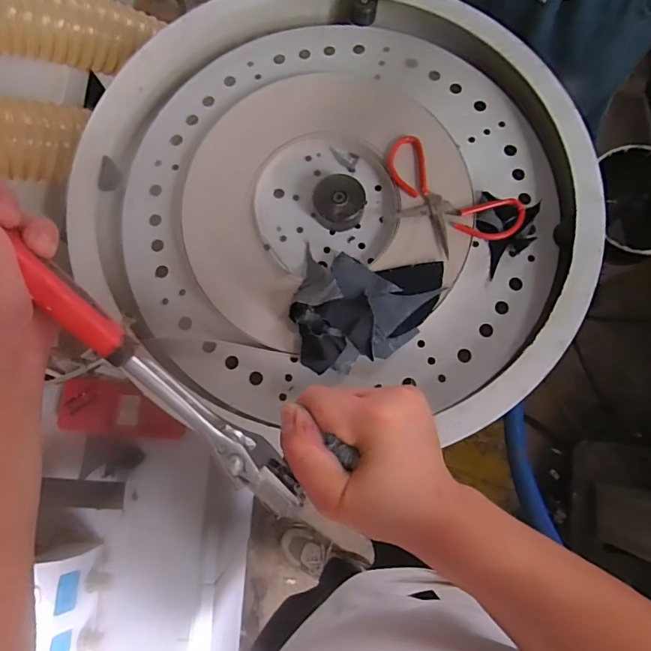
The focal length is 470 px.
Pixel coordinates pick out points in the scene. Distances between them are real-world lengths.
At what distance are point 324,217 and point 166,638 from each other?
30.61 inches

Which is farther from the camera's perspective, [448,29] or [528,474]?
[528,474]

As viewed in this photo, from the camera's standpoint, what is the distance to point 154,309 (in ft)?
2.03

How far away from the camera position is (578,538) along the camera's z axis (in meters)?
1.20

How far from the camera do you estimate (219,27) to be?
2.187 feet

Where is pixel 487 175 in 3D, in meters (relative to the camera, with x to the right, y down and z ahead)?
(0.217, -0.200, 0.635)

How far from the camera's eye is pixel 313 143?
63.9 centimetres

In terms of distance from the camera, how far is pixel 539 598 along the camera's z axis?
276mm

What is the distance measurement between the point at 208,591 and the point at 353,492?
0.75m

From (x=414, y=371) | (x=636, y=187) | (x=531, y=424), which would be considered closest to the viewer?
(x=414, y=371)

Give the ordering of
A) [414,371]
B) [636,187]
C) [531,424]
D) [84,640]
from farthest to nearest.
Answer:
[531,424]
[636,187]
[84,640]
[414,371]

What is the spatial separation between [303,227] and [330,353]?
18.5 cm

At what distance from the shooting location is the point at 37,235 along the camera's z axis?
0.832 feet

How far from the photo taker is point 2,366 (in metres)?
0.23

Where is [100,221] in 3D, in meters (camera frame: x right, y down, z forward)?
(-0.324, -0.149, 0.682)

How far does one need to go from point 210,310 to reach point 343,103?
1.067 ft

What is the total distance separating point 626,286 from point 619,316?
90 millimetres

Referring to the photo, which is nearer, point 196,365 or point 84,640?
point 196,365

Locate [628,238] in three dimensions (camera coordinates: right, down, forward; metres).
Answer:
(0.753, -0.217, 1.180)

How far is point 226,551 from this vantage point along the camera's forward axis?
983 millimetres

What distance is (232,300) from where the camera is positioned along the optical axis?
1.966 ft

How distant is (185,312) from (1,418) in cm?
39.5

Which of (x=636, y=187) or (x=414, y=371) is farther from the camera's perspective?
(x=636, y=187)
